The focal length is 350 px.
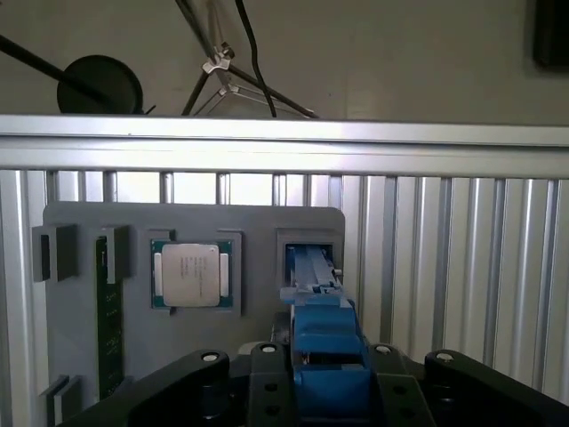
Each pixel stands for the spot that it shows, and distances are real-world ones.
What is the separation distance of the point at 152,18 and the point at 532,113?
1.162 meters

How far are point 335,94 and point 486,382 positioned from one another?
1025mm

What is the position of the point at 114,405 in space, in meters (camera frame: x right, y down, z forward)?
(-0.041, 0.045, 0.083)

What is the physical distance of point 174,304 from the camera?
229 millimetres

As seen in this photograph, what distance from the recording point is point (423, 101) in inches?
41.18

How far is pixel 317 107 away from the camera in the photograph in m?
1.030

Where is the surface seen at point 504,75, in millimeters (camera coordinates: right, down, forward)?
(667, -434, 1053)

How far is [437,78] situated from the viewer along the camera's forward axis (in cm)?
104.6

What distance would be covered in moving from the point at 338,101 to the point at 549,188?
0.838 meters

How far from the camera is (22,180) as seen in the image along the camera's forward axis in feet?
0.791

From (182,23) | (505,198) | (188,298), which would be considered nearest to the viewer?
(188,298)

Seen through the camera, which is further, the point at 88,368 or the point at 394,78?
the point at 394,78

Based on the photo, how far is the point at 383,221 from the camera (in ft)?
0.831

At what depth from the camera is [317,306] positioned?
0.421ft

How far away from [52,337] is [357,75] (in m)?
1.013

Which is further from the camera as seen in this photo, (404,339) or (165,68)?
(165,68)

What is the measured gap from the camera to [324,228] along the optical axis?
9.47 inches

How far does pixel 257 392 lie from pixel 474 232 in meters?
0.225

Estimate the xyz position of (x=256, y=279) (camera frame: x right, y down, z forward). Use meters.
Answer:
(-0.019, 0.041, 0.239)

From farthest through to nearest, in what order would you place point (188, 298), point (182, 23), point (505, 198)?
point (182, 23)
point (505, 198)
point (188, 298)

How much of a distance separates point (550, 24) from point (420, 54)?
37.0 cm

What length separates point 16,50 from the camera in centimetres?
68.0

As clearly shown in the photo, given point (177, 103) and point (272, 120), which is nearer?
point (272, 120)
